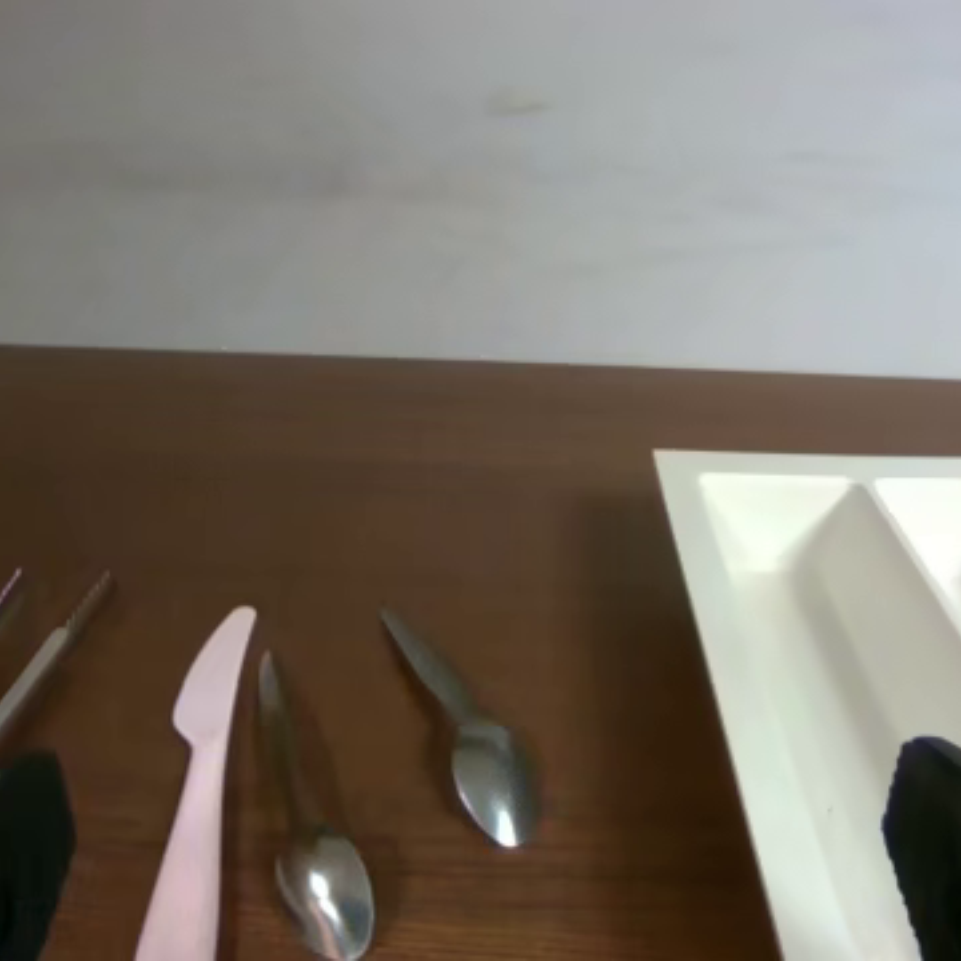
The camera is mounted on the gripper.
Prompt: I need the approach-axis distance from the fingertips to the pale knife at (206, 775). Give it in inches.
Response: 6.1 inches forward.

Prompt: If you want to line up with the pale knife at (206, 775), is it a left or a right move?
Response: Easy: left.

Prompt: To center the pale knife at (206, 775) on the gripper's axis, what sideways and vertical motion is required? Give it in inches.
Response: It's 3.8 inches left and 6.0 inches down.

